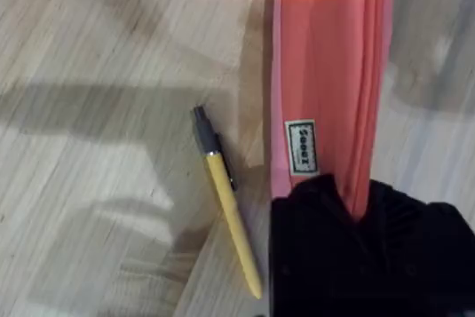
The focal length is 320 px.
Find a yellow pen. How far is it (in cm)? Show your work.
Pixel: (225, 201)
Endpoints: (197, 107), (260, 295)
Apparent size = sqrt((260 - 197)**2 + (295 - 107)**2) = 198 px
True size ~ 14.6 cm
Distance = focal length * true size / apparent size = 320 * 14.6 / 198 = 23.6 cm
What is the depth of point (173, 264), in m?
0.223
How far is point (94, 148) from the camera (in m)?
0.202
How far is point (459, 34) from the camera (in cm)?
31.8
